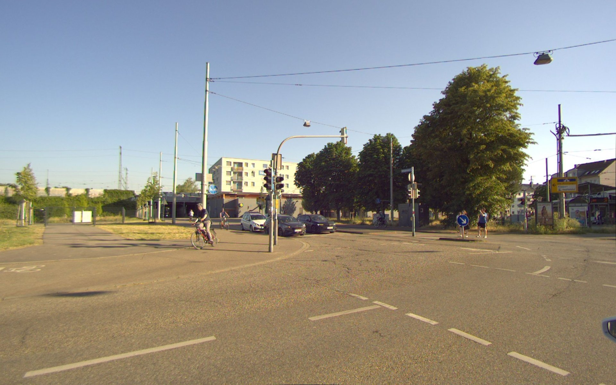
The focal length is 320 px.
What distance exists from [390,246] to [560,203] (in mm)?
30933

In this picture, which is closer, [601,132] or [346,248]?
[346,248]

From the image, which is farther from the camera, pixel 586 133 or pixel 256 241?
pixel 586 133

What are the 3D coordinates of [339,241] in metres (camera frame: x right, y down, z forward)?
(1.44, 2.22, 15.59)

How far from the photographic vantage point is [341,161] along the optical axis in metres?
53.9

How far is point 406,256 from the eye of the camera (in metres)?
10.1

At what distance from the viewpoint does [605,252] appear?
1040 cm

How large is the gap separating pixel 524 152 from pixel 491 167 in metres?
4.02

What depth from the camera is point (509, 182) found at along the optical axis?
1356 inches

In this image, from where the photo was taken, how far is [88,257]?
33.5 feet

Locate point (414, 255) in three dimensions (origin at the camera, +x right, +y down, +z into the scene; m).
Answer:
(3.46, 1.94, 10.46)

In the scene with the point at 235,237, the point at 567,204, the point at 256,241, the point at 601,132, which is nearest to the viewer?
the point at 256,241

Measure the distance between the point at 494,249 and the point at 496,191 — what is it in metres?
26.2

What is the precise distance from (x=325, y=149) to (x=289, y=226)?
117 feet

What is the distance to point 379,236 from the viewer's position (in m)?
18.2

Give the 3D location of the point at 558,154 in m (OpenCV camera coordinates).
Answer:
(21.09, -3.32, 26.90)

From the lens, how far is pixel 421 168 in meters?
36.9

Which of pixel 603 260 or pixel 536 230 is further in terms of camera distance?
pixel 536 230

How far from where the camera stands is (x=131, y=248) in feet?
39.6

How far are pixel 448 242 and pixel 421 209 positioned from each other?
23.0 metres

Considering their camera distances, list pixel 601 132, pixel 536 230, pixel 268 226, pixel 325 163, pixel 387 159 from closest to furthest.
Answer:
1. pixel 268 226
2. pixel 601 132
3. pixel 536 230
4. pixel 387 159
5. pixel 325 163

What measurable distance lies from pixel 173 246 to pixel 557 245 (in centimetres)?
1537

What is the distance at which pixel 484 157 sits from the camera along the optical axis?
27848mm
